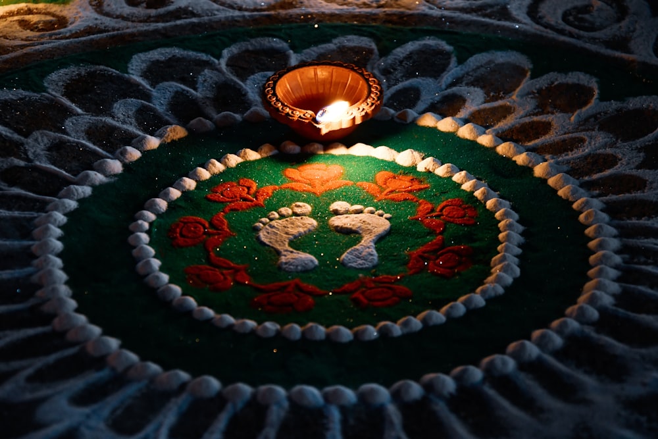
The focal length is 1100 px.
what depth is the oil lamp near (322, 98) at
(in cm) 74.3
